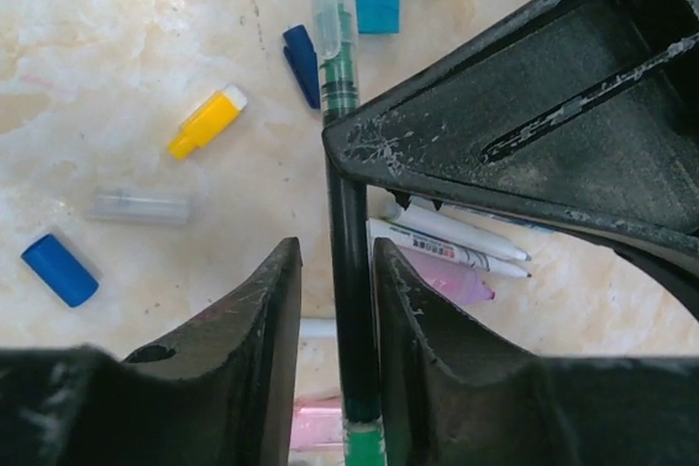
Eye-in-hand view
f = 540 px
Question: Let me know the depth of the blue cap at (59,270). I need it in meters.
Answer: Approx. 0.223 m.

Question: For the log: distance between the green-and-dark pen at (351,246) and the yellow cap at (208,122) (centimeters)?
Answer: Approx. 12.9 cm.

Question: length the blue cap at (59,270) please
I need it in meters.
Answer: Approx. 0.033 m.

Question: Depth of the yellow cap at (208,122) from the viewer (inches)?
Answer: Approx. 9.3 in.

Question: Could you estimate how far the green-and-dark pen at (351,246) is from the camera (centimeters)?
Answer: Approx. 13.0 cm.

